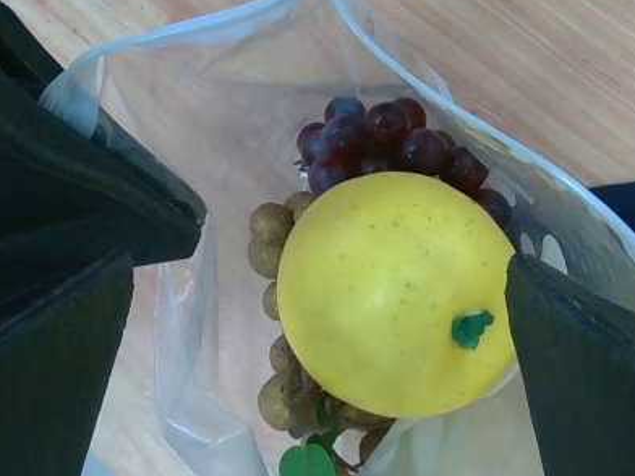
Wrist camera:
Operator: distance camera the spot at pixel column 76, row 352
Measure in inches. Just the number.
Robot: 4.9
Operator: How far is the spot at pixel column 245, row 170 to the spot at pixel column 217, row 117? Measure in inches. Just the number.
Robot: 1.6
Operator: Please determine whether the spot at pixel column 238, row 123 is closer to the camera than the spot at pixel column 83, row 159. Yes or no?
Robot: no
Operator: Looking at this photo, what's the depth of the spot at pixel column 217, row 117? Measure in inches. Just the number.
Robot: 15.7
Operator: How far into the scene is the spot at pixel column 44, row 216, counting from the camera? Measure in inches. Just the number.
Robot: 5.8
